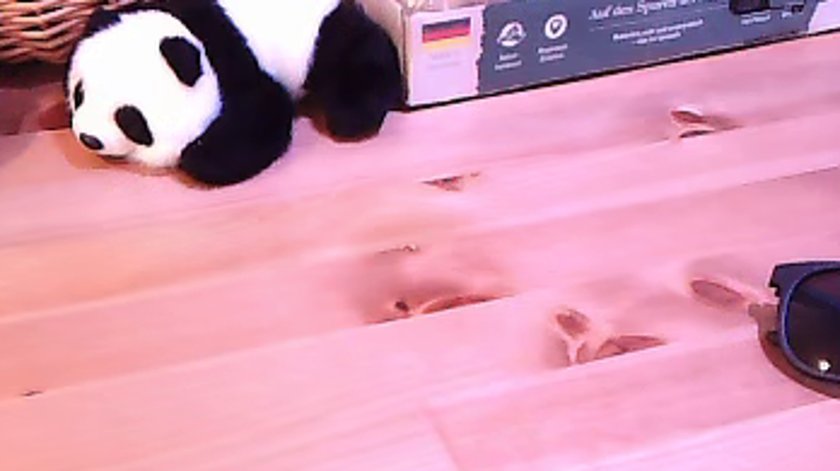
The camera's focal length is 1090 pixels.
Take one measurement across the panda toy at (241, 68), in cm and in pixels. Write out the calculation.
Actual size ≈ 14.0 cm
Opposite edges: (109, 155), (346, 1)
Size in pixels = √((346 - 109)² + (155 - 1)²) = 283 px
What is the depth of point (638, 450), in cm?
39.0
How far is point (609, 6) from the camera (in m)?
0.581
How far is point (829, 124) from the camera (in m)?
0.578
